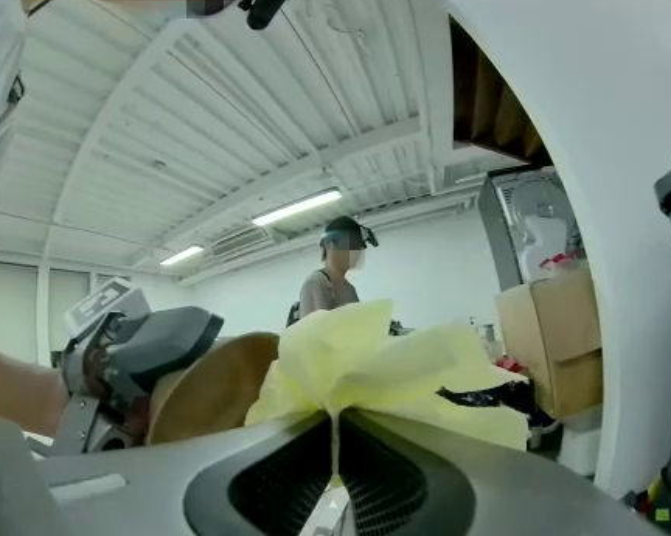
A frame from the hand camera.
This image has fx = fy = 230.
Point (522, 202) appears at a camera distance of 1.3 metres.
Point (305, 78) is at a depth of 1.5 metres.
The distance from the camera to point (457, 165) is 2.5 metres.
In this image, the depth of point (309, 142) is roughly 2.0 metres.
A string stretched from point (309, 142) to point (522, 202) would measure 1.8 metres.
Point (477, 247) appears at a camera distance of 3.0 metres.
Judging by eye, point (345, 139) is 2.2 metres from the camera.
